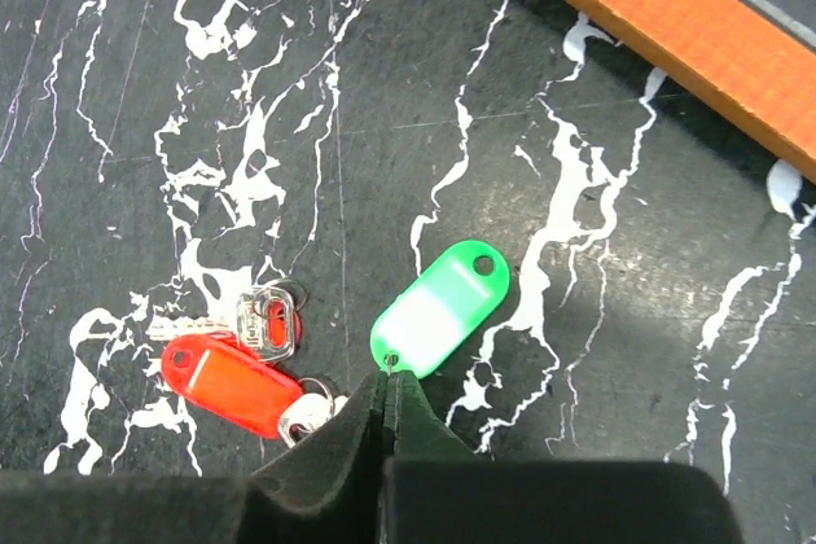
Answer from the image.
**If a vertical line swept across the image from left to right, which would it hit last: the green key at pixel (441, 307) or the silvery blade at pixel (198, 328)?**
The green key.

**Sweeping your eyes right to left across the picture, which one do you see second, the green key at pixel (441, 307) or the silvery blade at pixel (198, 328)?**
The silvery blade.

